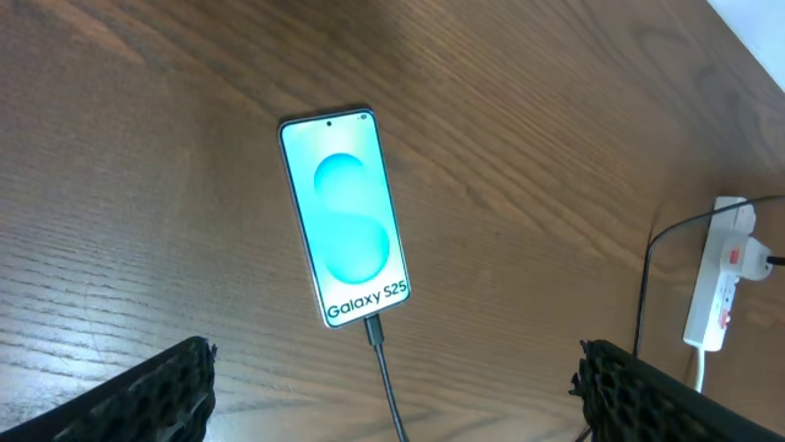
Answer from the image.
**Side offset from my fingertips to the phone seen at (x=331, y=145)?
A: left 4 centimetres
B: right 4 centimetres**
A: left 4 centimetres

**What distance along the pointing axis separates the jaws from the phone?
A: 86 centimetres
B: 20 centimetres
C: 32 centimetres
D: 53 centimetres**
B: 20 centimetres

